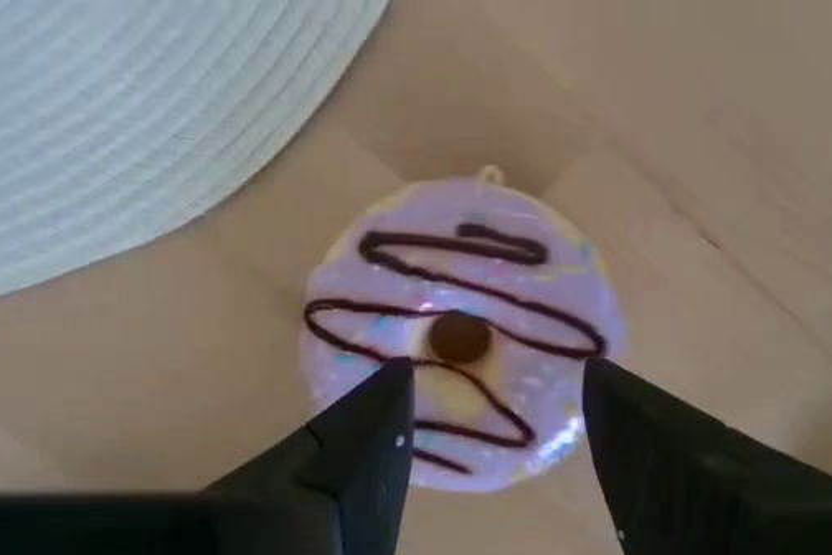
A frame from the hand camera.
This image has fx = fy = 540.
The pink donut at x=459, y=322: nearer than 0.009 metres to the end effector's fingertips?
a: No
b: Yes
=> a
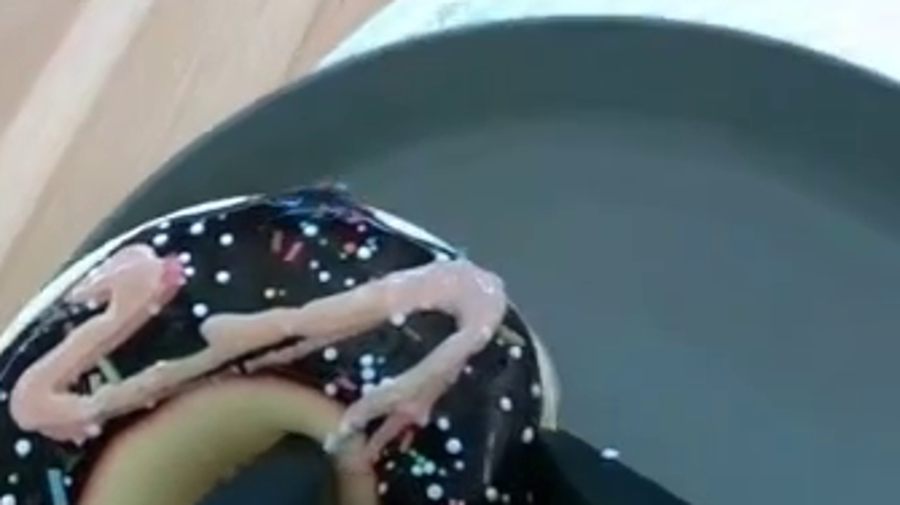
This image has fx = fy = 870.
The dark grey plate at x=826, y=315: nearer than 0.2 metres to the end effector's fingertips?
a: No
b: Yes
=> b
